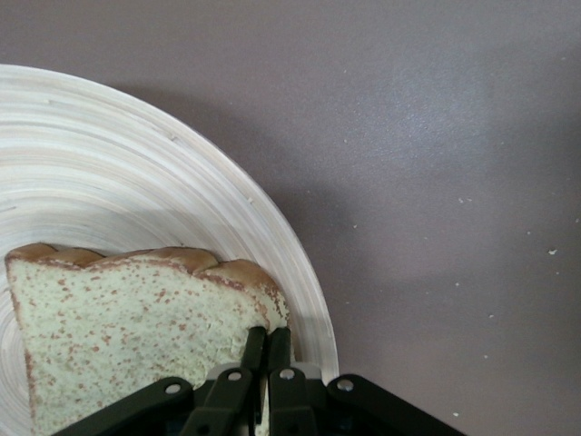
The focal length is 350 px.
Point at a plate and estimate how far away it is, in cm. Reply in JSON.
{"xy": [135, 173], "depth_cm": 16.4}
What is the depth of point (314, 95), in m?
0.187
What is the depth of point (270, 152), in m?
0.191
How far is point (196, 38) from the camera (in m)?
0.186
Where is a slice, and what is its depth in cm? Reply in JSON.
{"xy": [118, 327], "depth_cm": 16.2}
